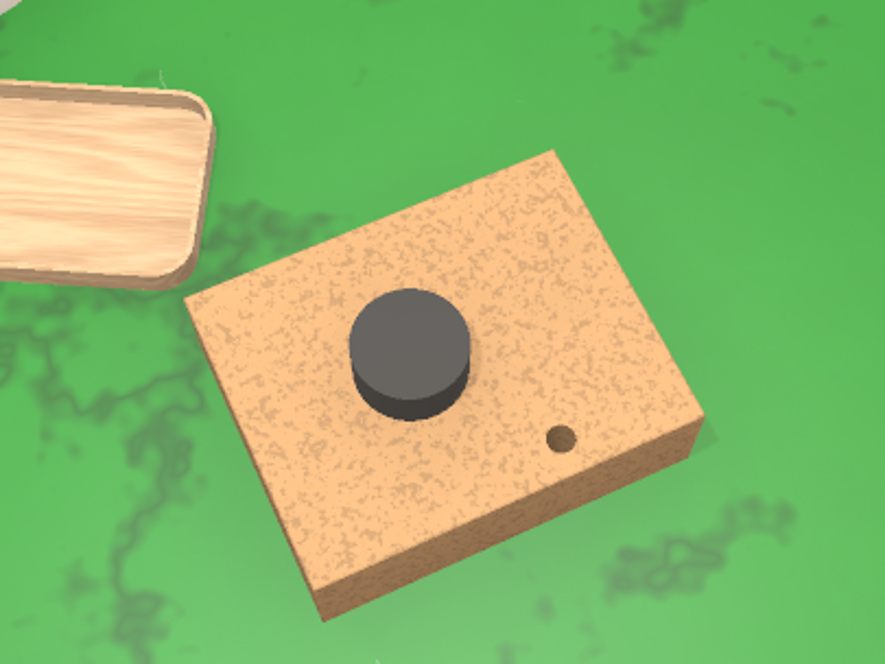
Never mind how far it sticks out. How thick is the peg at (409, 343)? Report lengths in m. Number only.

0.033

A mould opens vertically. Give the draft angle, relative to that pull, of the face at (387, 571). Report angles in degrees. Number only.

0

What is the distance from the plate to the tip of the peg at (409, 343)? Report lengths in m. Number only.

0.016

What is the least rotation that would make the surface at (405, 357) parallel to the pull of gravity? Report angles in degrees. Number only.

90

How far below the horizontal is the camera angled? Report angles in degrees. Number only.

65

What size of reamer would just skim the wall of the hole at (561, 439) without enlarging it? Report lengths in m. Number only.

0.008

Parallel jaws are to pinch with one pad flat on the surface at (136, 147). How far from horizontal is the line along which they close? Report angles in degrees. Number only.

90

